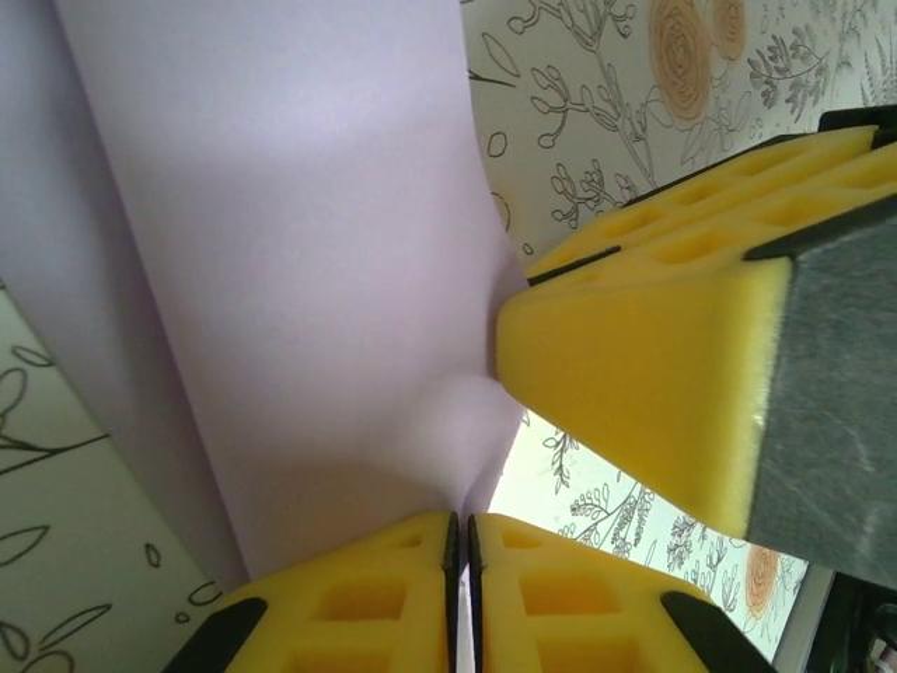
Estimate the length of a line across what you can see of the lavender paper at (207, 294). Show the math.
Actual span ≈ 6.3 cm
Edge pixels: (10, 294), (508, 294)
Apparent span = 508 - 10 = 498 px
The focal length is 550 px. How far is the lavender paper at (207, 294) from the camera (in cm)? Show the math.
Depth = focal length · actual span / apparent span = 550 · 6.3 / 498 = 7.0 cm
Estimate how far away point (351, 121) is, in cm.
6.8
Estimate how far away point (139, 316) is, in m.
0.07
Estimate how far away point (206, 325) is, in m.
0.07
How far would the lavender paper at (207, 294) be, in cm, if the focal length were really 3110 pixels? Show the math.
Depth = focal length · actual span / apparent span = 3110 · 6.3 / 498 = 39.3 cm
